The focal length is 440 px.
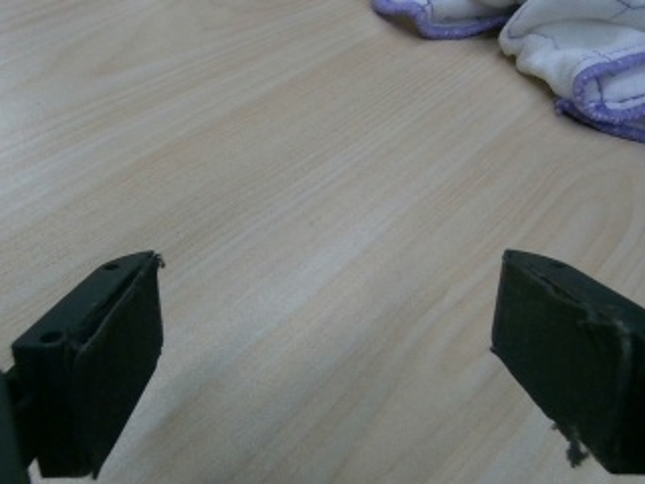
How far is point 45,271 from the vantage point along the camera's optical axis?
125 millimetres

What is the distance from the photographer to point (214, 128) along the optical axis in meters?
0.170

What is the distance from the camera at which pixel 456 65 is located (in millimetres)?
222

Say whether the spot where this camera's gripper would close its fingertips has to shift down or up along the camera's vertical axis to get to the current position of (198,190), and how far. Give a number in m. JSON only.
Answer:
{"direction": "up", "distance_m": 0.026}

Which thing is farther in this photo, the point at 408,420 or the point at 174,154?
the point at 174,154

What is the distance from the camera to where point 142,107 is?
0.558 ft

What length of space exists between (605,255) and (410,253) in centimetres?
7.5

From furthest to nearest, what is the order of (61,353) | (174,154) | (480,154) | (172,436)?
1. (480,154)
2. (174,154)
3. (172,436)
4. (61,353)

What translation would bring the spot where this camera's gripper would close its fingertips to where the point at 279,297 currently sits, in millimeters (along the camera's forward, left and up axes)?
(20, 16, -9)

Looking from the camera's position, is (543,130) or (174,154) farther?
(543,130)

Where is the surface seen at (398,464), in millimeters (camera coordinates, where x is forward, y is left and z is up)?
(113, -19, -57)

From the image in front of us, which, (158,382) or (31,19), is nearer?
(158,382)

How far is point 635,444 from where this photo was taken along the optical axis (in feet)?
0.217

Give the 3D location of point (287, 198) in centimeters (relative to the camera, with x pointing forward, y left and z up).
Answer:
(15.6, 1.3, 1.5)

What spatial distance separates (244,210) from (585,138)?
0.159m

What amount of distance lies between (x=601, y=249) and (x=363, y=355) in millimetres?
103

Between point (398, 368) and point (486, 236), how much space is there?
63mm

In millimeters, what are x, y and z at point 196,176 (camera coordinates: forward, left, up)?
(155, 46, 24)

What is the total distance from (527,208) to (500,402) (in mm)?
79

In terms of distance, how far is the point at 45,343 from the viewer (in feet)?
0.190

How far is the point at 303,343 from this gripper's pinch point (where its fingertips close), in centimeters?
2.6

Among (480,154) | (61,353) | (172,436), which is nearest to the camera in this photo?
(61,353)

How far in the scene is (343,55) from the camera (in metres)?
0.212

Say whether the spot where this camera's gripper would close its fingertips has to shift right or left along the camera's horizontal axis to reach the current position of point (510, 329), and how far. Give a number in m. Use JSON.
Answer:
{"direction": "right", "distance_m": 0.037}

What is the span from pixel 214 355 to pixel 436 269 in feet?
0.254

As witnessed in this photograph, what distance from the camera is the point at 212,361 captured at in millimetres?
119

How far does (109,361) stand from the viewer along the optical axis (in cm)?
6.9
